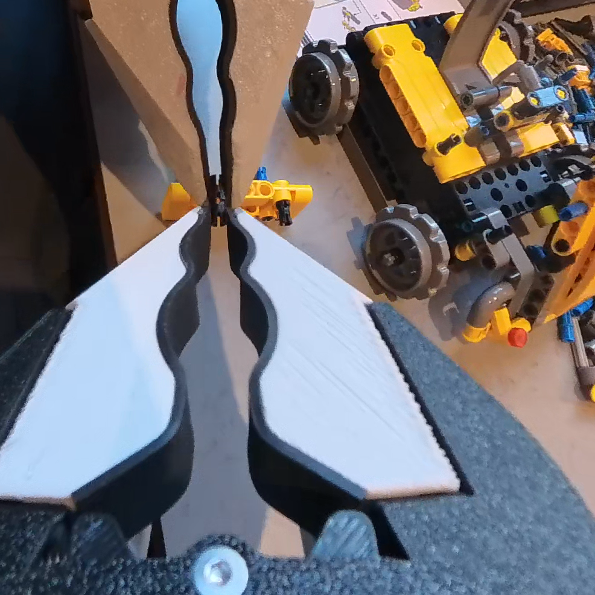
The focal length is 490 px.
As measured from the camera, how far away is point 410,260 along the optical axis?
0.667ft

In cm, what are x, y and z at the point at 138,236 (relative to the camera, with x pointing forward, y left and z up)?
(18.3, 6.3, 2.4)

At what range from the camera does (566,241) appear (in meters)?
0.198

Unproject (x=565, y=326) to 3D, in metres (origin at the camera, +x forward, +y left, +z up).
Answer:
(0.255, -0.124, -0.012)

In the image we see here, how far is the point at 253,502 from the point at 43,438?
12.4cm

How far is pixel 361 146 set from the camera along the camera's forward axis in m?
0.235

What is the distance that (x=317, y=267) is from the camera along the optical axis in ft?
0.363

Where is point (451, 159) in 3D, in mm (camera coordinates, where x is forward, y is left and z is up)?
(206, -60, 57)

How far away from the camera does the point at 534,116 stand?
19.9 centimetres

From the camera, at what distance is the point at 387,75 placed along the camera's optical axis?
20.8cm

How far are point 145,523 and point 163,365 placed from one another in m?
0.024

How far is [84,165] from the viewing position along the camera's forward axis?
0.886ft

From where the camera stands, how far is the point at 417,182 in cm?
21.6

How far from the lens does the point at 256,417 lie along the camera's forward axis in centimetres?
7.6
